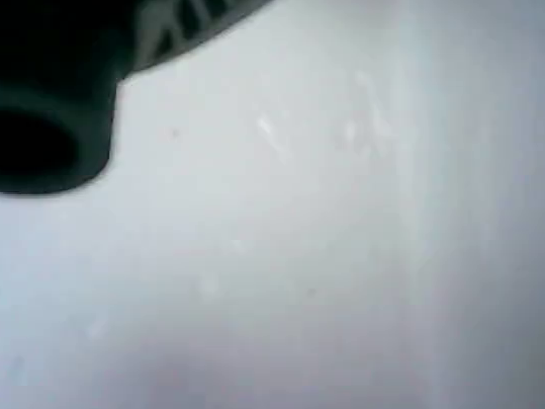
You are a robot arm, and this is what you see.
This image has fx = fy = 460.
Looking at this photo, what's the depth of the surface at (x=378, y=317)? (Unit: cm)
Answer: It's roughly 22.5 cm from the lens.
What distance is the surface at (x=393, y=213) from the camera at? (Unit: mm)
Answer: 212 mm or so.
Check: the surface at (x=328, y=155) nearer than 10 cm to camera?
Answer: Nope
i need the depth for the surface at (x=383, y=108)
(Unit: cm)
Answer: Depth: 20.1 cm.
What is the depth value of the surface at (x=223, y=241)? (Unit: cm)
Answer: About 21.4 cm from the camera.
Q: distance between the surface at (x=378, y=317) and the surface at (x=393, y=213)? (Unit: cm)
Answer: About 5.2 cm.
